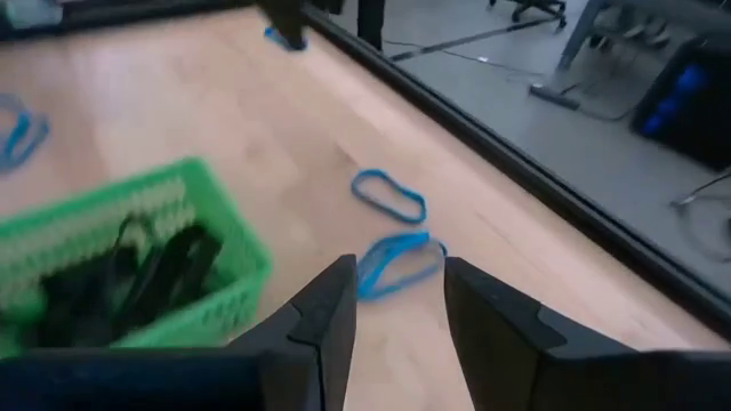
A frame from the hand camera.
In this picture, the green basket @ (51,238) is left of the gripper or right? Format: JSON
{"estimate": "left"}
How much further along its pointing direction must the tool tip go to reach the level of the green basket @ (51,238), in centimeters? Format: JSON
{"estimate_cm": 10.0}
